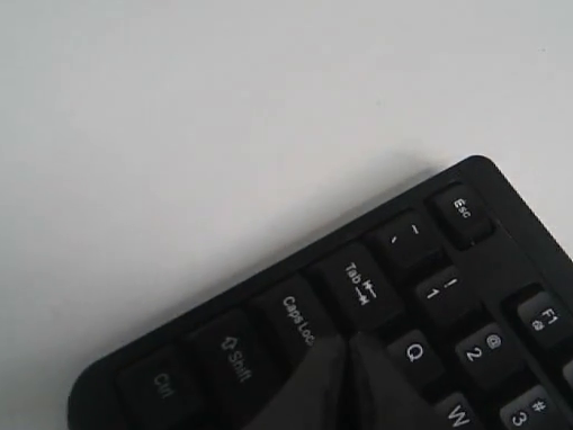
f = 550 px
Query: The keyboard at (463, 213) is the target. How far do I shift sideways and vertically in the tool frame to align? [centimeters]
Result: You'd move 3.5 cm right and 2.7 cm up.
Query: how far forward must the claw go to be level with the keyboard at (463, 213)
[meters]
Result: Something like 0.054 m.
